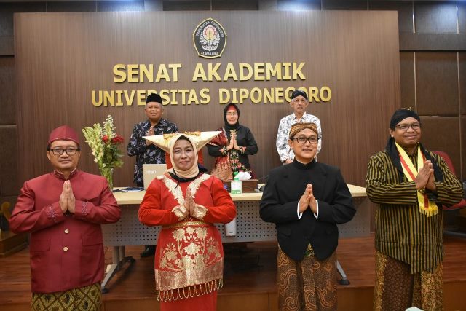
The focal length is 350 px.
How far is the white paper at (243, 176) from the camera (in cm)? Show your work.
Endpoints: (235, 176), (251, 176)
Actual size ≈ 13.7 cm
Size in the image = 251 - 235 = 16 px
Depth = focal length · actual size / size in the image = 350 · 13.7 / 16 = 299.7 cm
